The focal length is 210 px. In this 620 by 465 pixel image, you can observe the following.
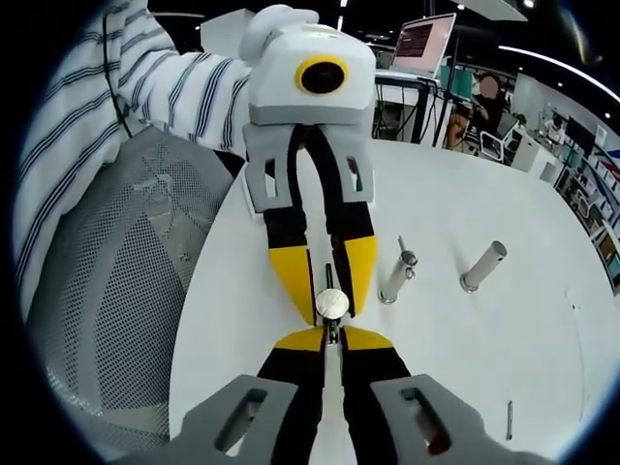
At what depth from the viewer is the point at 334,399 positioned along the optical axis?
0.122 meters

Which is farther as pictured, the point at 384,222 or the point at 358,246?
the point at 384,222

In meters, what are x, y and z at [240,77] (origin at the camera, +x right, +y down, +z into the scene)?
(-0.076, -0.148, 0.136)

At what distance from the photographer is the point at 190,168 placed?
0.810 ft

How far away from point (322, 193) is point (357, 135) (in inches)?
6.31

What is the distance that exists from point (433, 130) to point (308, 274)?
200.2 cm

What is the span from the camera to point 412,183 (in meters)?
0.315

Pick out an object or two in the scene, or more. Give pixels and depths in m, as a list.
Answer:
- thin cotter pin (332, 329): 0.115 m

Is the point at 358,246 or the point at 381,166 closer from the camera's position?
the point at 358,246

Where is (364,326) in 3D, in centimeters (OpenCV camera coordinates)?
(3.6, 7.7, 16.4)

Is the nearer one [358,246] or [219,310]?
[358,246]

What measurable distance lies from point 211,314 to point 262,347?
6.0 centimetres

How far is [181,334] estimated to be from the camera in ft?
0.483

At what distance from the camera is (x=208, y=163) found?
0.280 meters

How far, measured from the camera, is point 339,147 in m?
0.126

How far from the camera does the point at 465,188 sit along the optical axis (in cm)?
32.0

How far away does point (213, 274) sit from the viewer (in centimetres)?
19.6

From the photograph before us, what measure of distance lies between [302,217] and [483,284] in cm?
22.5
